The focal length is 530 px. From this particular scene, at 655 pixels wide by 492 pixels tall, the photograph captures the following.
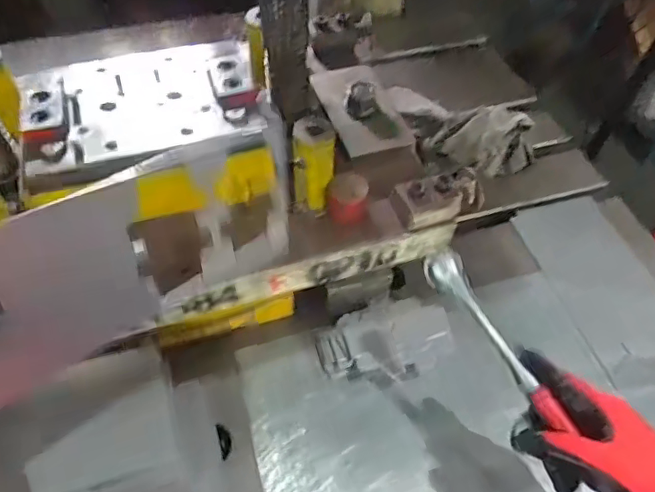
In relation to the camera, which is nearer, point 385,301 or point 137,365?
point 137,365

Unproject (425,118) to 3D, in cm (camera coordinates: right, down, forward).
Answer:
(14.2, -18.5, 76.8)

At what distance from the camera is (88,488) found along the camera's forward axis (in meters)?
0.475

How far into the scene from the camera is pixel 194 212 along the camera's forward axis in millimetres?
380

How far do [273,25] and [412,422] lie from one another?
42.4 cm

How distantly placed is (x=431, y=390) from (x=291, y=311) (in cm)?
18.3

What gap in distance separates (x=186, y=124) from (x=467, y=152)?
1.342 feet

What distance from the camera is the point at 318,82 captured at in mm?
669

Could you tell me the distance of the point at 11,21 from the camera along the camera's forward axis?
69.33 inches

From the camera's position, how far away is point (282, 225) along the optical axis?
0.449 meters

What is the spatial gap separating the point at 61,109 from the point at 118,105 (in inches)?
2.06

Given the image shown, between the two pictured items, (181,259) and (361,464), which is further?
(361,464)

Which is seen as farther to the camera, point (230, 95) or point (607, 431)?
point (230, 95)

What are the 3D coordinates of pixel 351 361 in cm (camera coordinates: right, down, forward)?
(2.6, 12.4, 56.9)

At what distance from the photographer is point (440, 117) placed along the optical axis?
77.6 centimetres

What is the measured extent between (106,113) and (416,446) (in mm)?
460

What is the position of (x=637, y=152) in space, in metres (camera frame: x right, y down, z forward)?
(1.371, -0.415, 2.332)

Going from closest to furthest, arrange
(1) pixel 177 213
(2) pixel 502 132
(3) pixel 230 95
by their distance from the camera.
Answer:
(1) pixel 177 213 → (3) pixel 230 95 → (2) pixel 502 132

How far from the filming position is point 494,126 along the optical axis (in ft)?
2.468

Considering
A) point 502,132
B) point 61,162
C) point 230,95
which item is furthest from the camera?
point 502,132

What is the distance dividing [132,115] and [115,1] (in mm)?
1586

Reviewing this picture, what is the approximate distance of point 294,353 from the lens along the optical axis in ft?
1.975

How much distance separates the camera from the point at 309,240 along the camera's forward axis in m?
0.555
